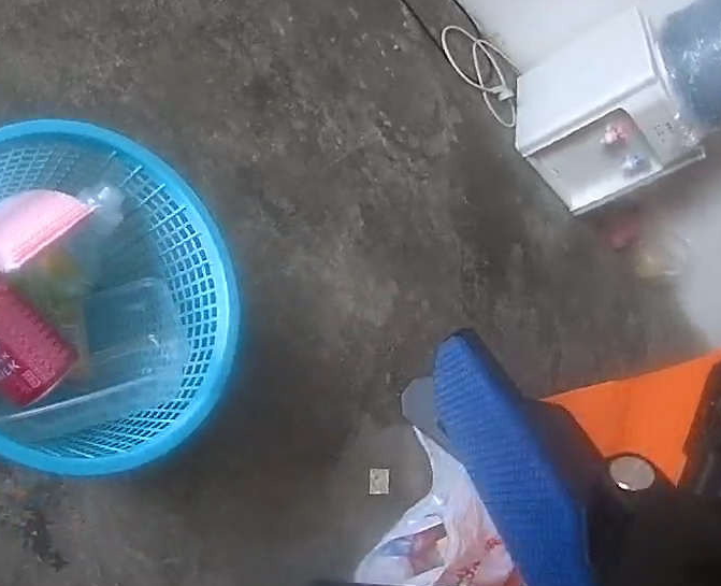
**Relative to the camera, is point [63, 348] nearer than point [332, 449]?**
yep

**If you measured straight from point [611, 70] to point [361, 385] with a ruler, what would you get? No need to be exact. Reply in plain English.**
My estimate is 86 centimeters.

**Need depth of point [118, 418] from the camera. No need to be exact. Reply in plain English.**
I'd say 46 centimeters.

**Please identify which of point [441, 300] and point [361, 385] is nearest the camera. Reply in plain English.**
The closer one is point [361, 385].

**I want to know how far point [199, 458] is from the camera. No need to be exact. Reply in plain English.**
Roughly 71 centimeters from the viewpoint.

